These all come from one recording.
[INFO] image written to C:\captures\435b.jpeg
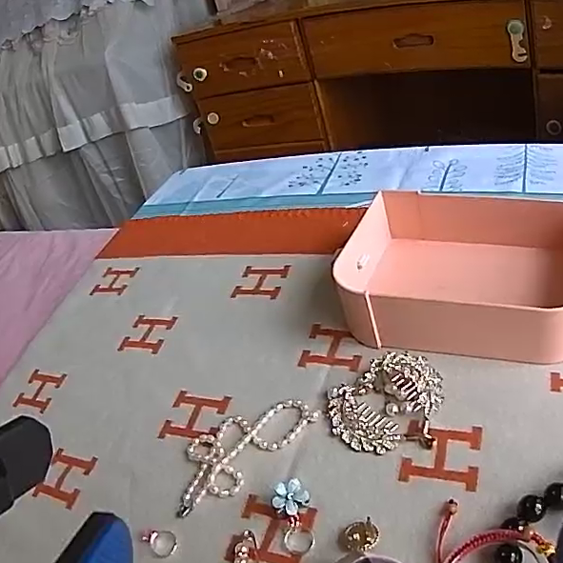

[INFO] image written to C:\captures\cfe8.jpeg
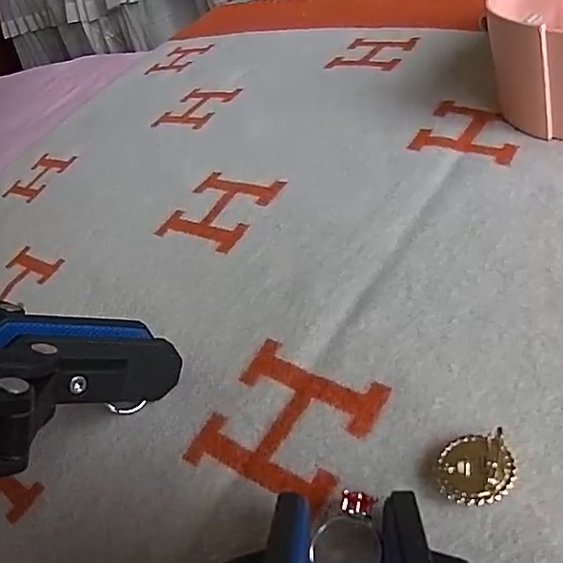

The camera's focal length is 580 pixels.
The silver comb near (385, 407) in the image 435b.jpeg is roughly 74 mm across.
